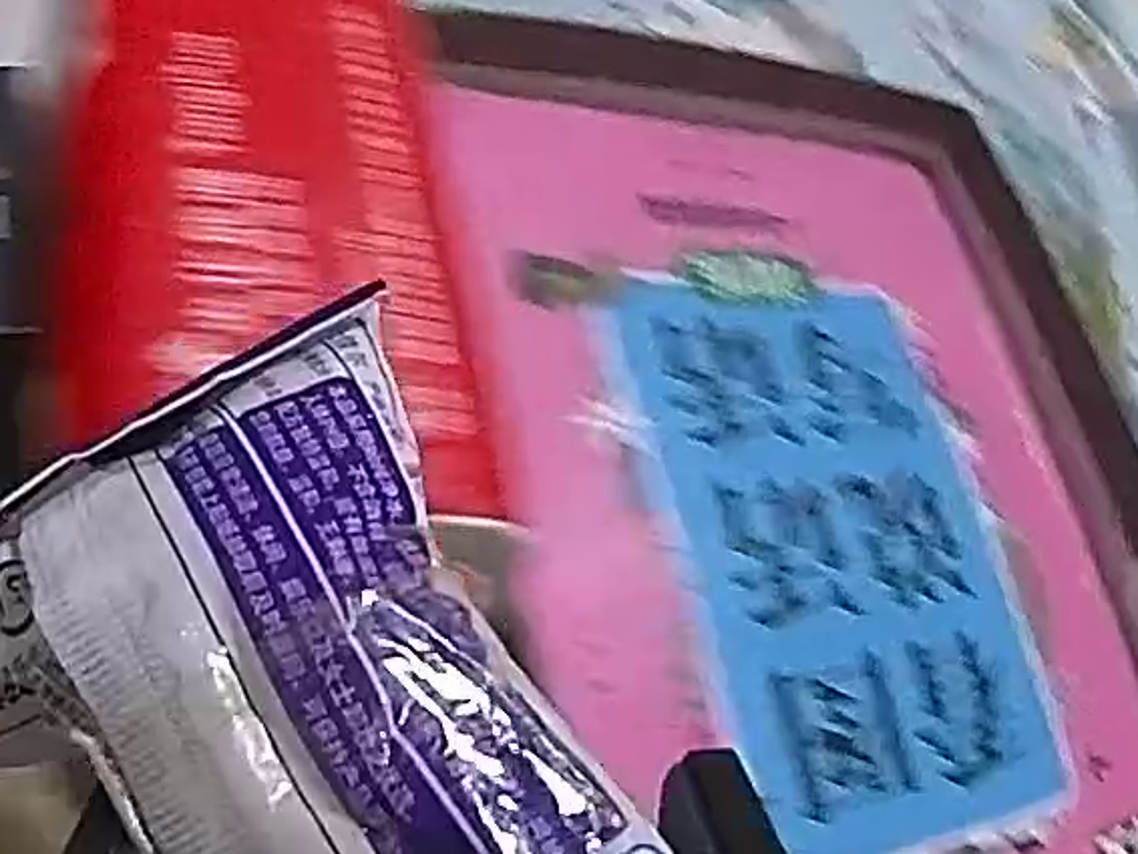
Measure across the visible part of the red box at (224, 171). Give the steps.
Actual size ~ 6.9 cm
Opposite edges: (56, 165), (448, 179)
Size in the image = sqrt((448 - 56)**2 + (179 - 165)**2) = 392 px
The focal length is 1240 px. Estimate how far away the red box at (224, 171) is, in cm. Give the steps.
Distance = focal length * actual size / size in the image = 1240 * 6.9 / 392 = 21.8 cm
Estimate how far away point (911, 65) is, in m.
0.455
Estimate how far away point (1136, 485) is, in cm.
33.9
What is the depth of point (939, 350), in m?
0.367
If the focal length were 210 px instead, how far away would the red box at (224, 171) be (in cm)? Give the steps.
Distance = focal length * actual size / size in the image = 210 * 6.9 / 392 = 3.7 cm
